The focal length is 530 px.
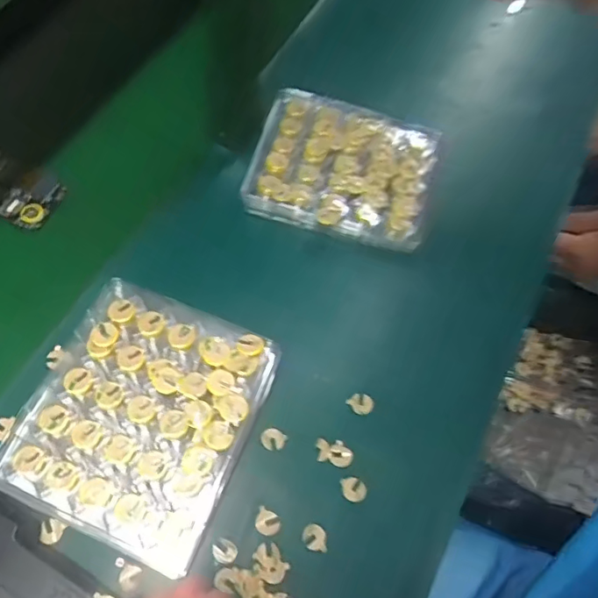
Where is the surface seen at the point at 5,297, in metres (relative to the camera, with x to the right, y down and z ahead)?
(-0.293, -0.002, 0.487)

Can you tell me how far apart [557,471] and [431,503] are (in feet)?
0.63

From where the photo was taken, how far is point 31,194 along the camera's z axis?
50.6 centimetres

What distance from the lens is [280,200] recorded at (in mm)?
506

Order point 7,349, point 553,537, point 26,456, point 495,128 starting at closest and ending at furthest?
1. point 26,456
2. point 7,349
3. point 553,537
4. point 495,128

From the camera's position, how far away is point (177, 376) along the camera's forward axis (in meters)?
0.36

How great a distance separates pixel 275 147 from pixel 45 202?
23.5 cm

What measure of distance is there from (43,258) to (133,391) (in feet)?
0.74

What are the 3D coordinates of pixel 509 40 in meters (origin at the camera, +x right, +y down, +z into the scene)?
(0.224, -0.280, 0.663)

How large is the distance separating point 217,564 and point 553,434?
1.511 ft

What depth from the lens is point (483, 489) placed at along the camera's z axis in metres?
0.55

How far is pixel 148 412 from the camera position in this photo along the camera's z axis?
1.145 feet

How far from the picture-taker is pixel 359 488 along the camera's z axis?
0.40 metres

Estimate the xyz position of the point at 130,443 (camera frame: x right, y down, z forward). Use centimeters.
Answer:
(-11.4, 9.8, 33.2)

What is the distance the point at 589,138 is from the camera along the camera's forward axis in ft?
2.56

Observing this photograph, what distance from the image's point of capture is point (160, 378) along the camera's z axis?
357mm

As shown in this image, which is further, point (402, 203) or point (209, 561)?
point (402, 203)

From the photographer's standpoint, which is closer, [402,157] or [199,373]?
[199,373]

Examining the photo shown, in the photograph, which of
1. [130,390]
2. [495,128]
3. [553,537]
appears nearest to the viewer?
[130,390]

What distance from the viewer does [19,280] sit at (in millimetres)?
492

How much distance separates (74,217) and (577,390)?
23.47 inches

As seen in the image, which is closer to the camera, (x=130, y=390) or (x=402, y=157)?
(x=130, y=390)

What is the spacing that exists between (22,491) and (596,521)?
368 millimetres
